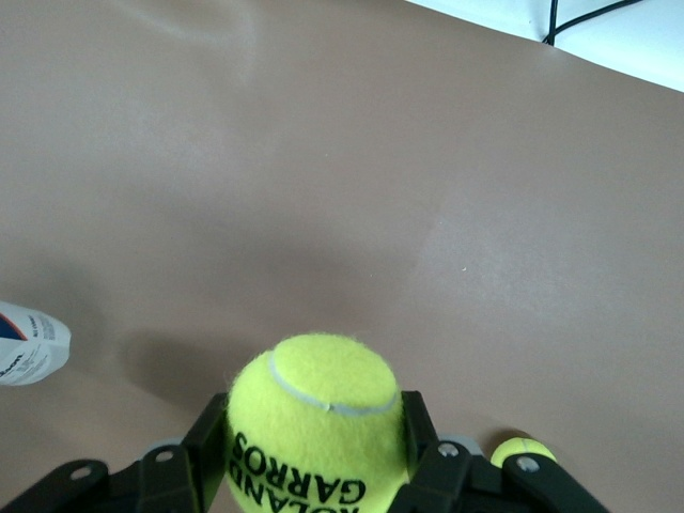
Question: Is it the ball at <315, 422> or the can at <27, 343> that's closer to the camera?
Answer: It's the ball.

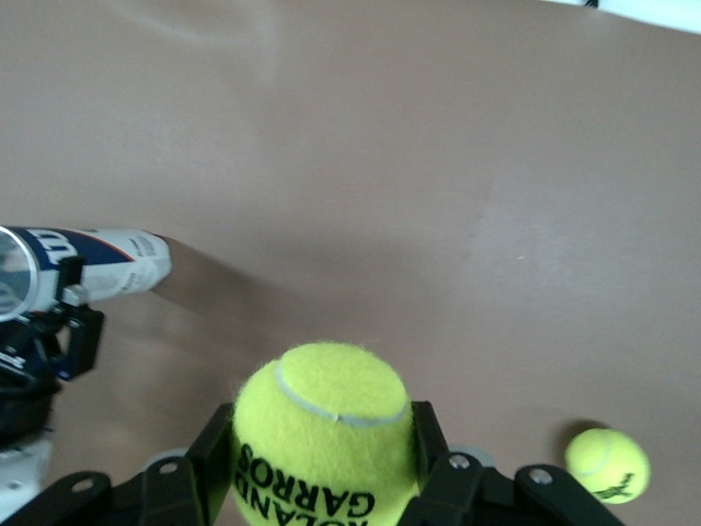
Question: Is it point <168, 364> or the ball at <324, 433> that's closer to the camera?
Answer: It's the ball at <324, 433>.

